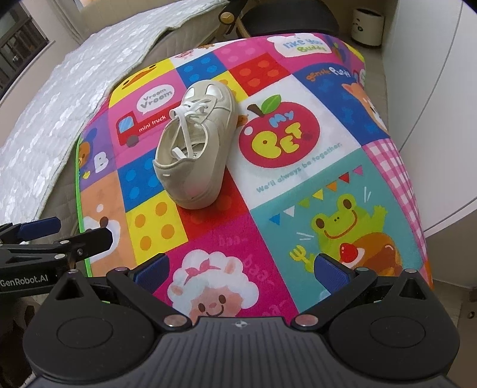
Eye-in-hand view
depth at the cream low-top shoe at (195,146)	294mm
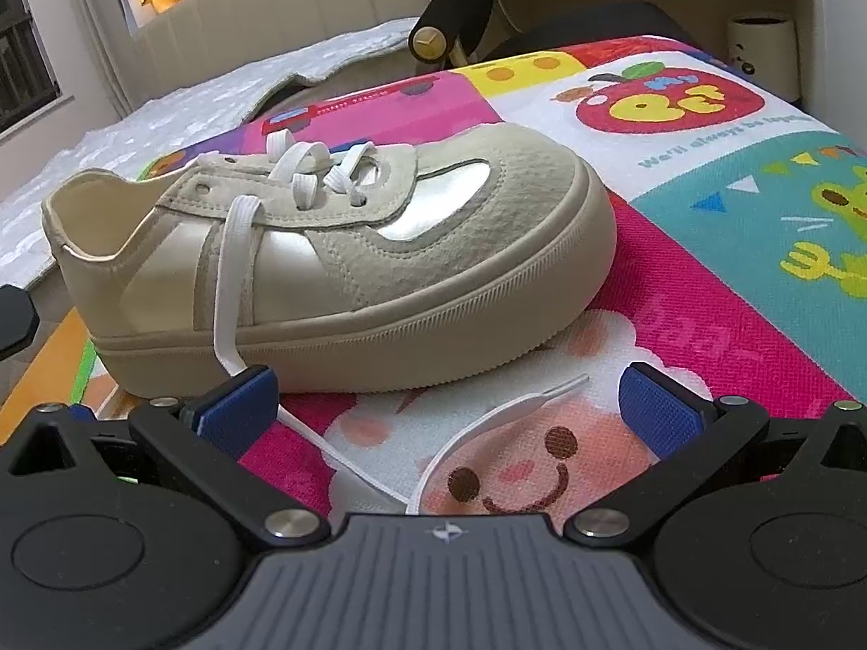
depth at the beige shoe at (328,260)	170mm
